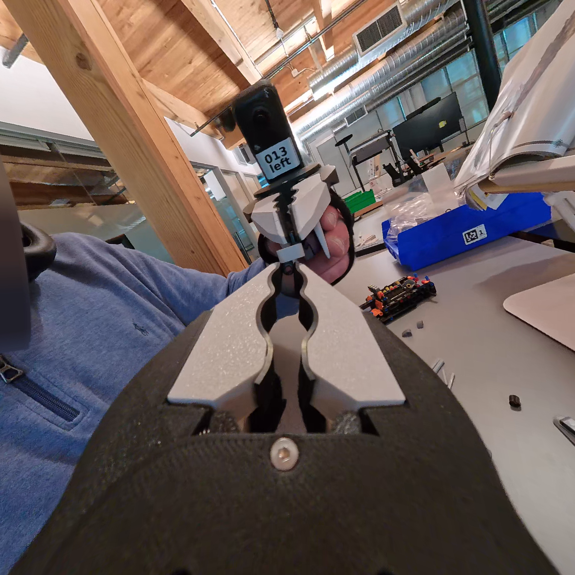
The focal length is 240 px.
Question: how far away is the surface at (396, 70) from the camera in this shot
(in feet)
Answer: Roughly 15.7 feet.

Question: Judging from the image, how far is the surface at (39, 150) from the surface at (226, 108) (feet)?
Answer: Roughly 10.0 feet.

Question: How far away from the viewer does the surface at (383, 393) sit (feet)?
Answer: Roughly 0.2 feet.

Question: What's the camera's distance to the surface at (226, 108) (feet)?
Answer: Roughly 13.4 feet.

